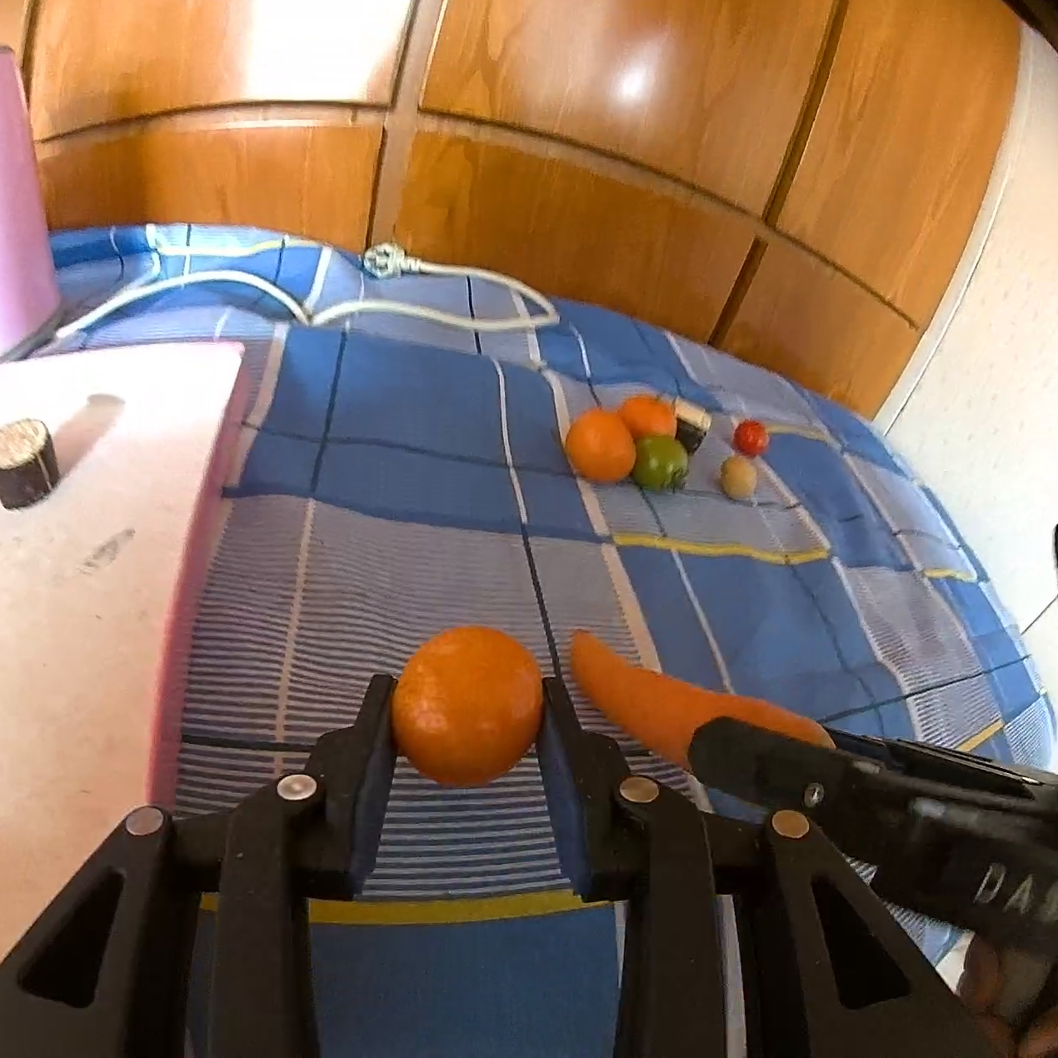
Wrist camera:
Filling the blank in 'the orange at (466, 706) is to the ___ of the long carrot', which word makes it true, left or right? left
Is it true or false that the orange at (466, 706) lies on the side of the green tomato at (661, 458) opposite the right? true
If someone viewed this photo upside down, would the long carrot look lower than the green tomato at (661, 458) to them? no
Would the green tomato at (661, 458) lead if the orange at (466, 706) and the green tomato at (661, 458) got reeled in toward the camera together? no
